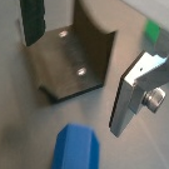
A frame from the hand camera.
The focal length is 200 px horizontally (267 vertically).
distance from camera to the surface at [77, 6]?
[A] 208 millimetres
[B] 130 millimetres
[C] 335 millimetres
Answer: [C]
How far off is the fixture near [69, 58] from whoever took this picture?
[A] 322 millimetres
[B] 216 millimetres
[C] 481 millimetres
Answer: [A]
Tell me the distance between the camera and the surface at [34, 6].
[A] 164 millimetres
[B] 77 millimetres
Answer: [A]
